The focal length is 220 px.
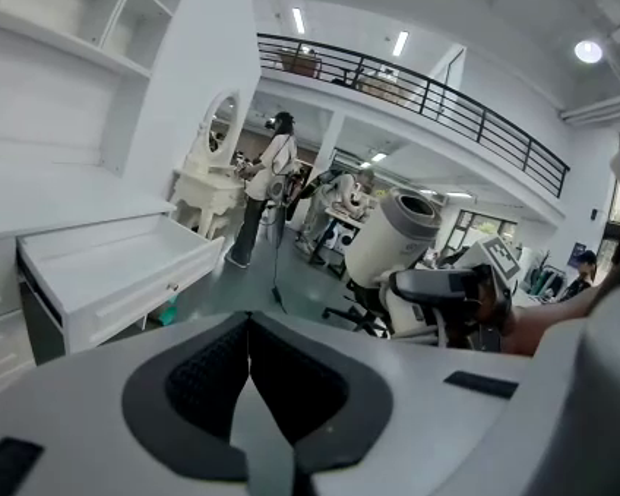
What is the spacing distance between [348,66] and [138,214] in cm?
483.3

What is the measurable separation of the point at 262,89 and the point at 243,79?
227.2cm

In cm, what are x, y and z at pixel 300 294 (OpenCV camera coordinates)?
(-8.6, 46.6, 224.7)

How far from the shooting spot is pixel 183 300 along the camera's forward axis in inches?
53.18

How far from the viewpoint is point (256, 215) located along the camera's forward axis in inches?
81.47

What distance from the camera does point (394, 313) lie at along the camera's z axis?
24.2 centimetres

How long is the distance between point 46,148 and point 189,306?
124.5cm

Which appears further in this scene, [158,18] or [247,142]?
[247,142]

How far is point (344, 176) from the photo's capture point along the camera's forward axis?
291.9cm

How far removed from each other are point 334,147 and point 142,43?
3537mm

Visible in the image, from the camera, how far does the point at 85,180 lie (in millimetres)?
550

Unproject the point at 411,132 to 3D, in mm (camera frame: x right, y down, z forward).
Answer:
(1895, -1924, 3587)

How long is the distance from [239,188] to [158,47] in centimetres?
131.7

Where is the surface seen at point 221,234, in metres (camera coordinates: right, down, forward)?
(-0.834, -0.109, 1.992)

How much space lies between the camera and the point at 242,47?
1413 millimetres

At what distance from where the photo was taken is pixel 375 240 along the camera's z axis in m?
0.255

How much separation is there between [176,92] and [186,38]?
36.9 centimetres

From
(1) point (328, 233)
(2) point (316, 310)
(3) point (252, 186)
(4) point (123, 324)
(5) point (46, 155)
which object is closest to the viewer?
(4) point (123, 324)

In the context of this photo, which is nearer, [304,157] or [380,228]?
[380,228]

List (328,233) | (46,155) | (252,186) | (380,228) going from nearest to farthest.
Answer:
(380,228), (46,155), (252,186), (328,233)

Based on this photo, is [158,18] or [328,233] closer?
[158,18]

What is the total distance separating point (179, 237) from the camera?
0.768 m

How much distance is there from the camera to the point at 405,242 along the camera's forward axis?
0.233m
